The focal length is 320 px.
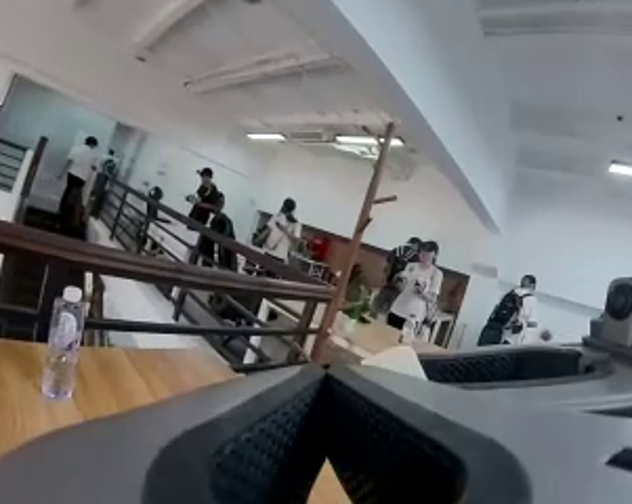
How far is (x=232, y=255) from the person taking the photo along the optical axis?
2709 mm

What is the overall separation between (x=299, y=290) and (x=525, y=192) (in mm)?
4138

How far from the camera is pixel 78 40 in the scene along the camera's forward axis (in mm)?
3978

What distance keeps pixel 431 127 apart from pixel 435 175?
326.6 centimetres

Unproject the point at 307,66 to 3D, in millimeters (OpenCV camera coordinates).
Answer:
(-127, -2415, 3698)

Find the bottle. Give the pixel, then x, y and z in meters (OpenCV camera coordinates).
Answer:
(59, 345), at (-0.471, 0.184, 0.497)

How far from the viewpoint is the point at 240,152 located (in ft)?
19.705

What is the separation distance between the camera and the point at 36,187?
4.698 meters

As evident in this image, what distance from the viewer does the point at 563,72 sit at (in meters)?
2.201

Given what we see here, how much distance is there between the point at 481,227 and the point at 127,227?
16.882 ft

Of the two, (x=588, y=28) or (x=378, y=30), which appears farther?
(x=588, y=28)

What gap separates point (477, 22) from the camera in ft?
6.653

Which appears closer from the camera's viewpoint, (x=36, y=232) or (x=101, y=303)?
(x=36, y=232)

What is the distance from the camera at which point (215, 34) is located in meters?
3.844

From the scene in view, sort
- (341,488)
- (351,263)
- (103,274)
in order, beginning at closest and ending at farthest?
1. (341,488)
2. (103,274)
3. (351,263)

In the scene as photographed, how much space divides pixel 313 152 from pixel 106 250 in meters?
5.703

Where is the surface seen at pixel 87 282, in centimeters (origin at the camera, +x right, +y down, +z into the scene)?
(-358.2, 55.5, 443.7)

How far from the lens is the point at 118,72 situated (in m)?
4.689
